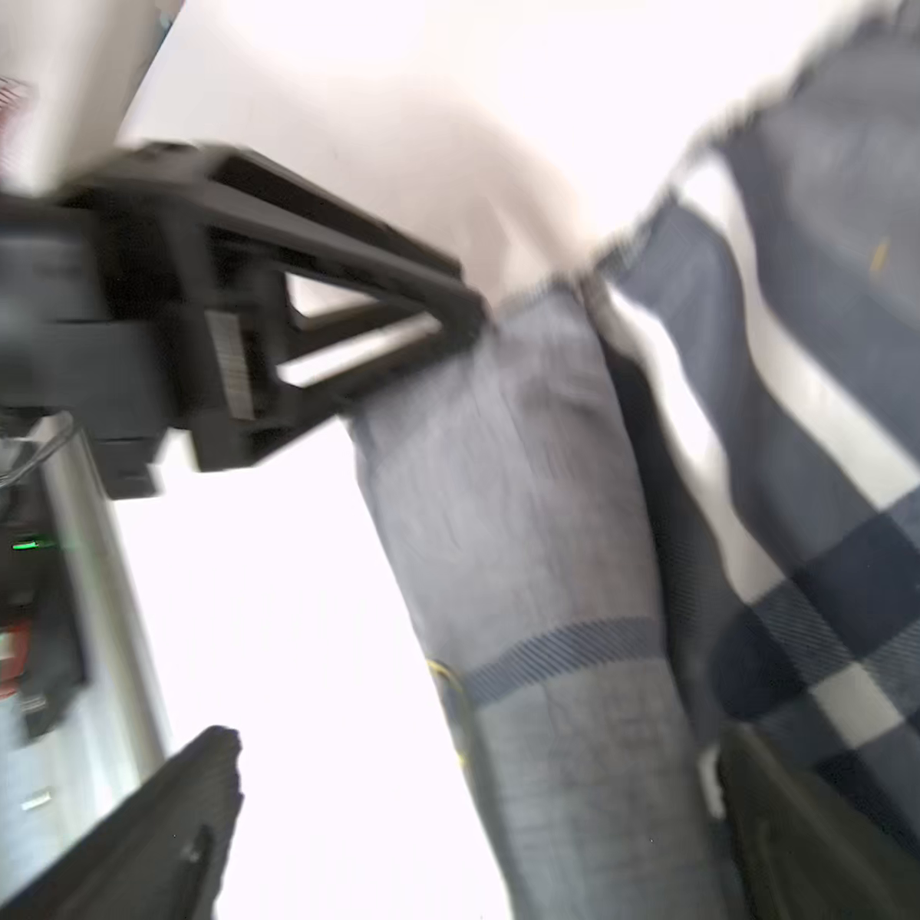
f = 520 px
What distance lies between the cloth near <901, 311> and the tips of the gripper? Tell me briefly.
Answer:
Around 14.8 cm to the cloth near <901, 311>.
